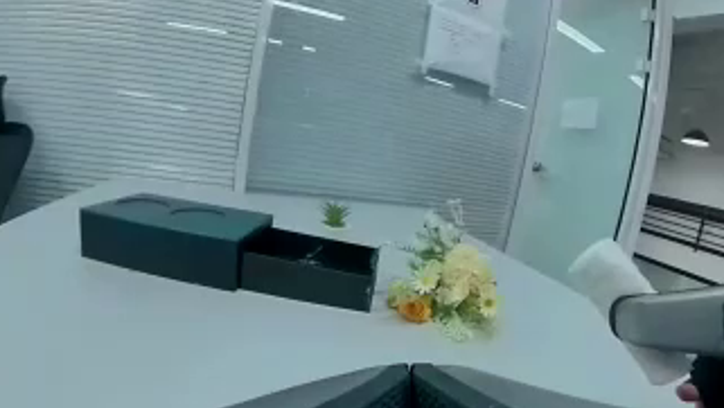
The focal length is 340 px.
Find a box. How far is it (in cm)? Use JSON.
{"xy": [283, 262], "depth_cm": 40.5}
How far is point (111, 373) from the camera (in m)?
0.212
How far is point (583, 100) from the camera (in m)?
1.693
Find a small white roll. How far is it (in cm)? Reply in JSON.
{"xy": [603, 276], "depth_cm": 16.9}
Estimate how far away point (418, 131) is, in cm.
123.1
